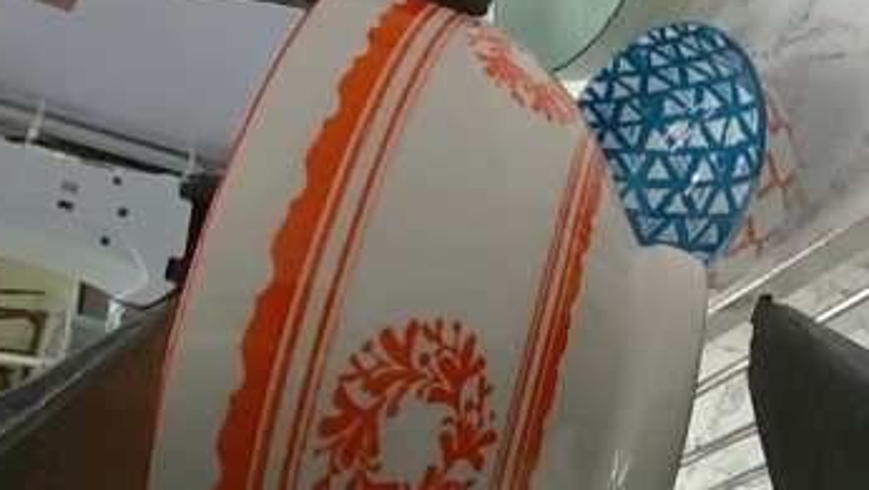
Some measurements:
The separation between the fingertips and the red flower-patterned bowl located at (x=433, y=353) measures 4 centimetres.
